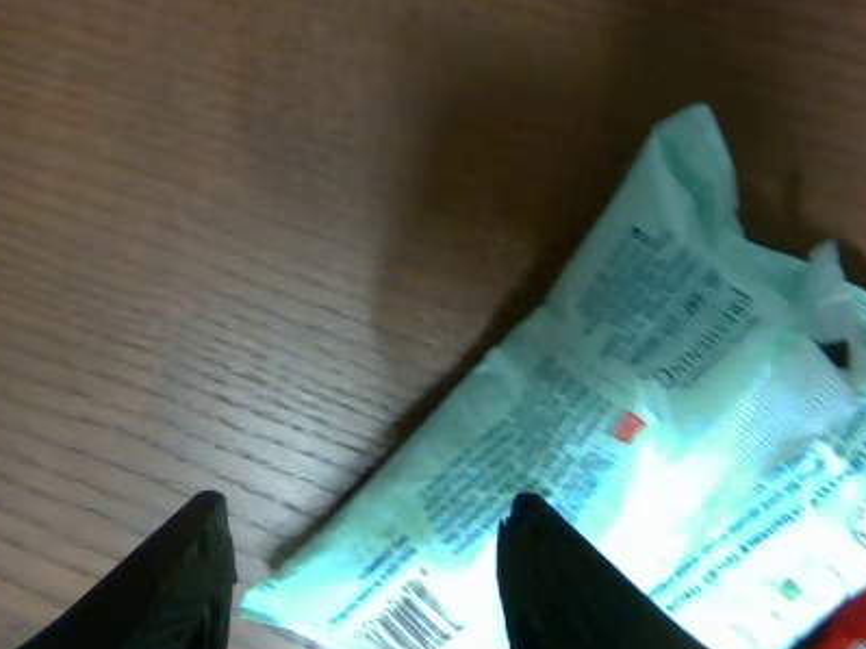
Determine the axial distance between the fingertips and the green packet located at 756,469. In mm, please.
The green packet located at 756,469: 18mm.
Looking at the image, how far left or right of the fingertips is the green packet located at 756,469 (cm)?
Should be 6.5cm to the right.
